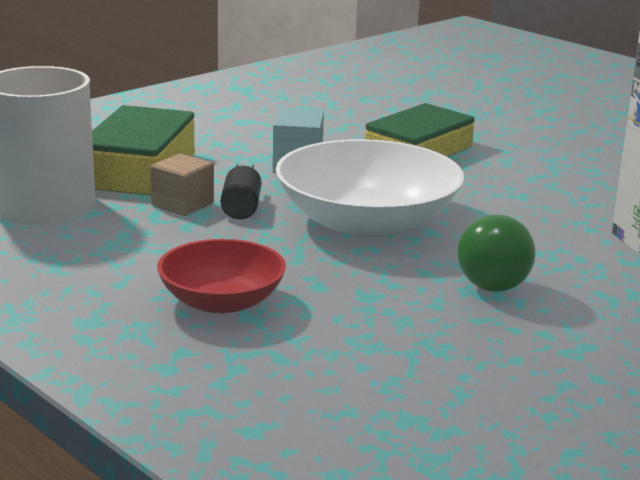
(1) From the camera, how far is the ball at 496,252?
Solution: about 79.8 cm
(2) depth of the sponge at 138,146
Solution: about 95.9 cm
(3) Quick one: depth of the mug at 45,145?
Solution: about 88.7 cm
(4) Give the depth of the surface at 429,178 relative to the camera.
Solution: about 95.9 cm
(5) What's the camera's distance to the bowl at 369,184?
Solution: about 97.7 cm
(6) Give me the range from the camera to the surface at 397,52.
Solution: about 139.2 cm
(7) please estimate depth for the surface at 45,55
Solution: about 431.4 cm
